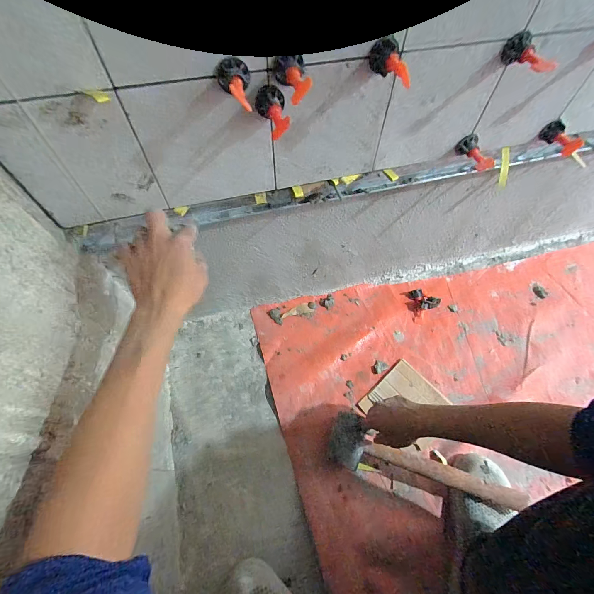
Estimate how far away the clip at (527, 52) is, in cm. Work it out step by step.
Endpoints: (501, 63), (555, 63)
Physical size ~ 6.3 cm
Size in the image = 555 - 501 = 54 px
Focal length ~ 300 px
Depth = focal length * physical size / size in the image = 300 * 6.3 / 54 = 35.0 cm
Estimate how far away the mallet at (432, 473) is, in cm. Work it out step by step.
Endpoints: (334, 420), (520, 510)
Physical size ~ 37.5 cm
Size in the image = sqrt((520 - 334)**2 + (510 - 420)**2) = 207 px
Depth = focal length * physical size / size in the image = 300 * 37.5 / 207 = 54.3 cm
